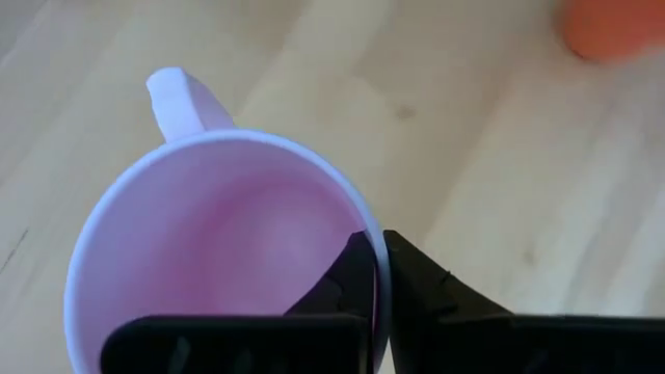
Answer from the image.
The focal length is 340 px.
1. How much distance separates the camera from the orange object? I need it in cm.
I'd estimate 21.3 cm.
